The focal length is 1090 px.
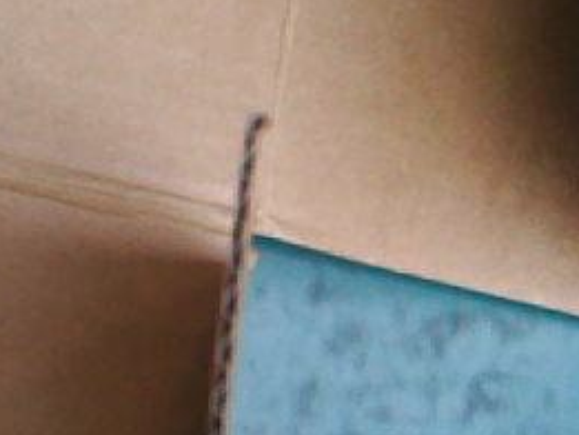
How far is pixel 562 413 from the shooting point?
0.741ft

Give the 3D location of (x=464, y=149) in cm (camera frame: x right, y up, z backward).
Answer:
(3.4, 1.3, -21.7)

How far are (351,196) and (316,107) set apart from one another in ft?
0.06

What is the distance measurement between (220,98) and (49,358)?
0.180 ft

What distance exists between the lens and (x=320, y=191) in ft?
0.67

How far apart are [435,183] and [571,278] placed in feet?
0.12

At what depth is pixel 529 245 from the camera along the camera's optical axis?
223mm

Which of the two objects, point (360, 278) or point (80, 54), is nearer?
point (80, 54)

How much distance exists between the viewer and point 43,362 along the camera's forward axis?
0.590ft

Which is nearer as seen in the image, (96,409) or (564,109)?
(96,409)

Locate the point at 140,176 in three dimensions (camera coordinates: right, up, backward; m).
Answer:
(-0.026, 0.007, -0.189)

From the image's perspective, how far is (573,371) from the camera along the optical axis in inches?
8.95

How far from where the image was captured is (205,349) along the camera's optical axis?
0.19 meters

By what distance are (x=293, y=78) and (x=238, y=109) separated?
12 mm

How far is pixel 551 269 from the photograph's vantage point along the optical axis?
22.5 cm

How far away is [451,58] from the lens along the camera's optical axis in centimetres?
21.7

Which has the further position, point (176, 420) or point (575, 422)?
point (575, 422)

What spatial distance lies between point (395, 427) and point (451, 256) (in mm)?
35

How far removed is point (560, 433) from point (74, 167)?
113mm

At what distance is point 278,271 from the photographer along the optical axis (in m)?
0.20

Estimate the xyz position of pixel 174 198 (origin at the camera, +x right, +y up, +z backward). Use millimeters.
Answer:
(-20, 3, -191)
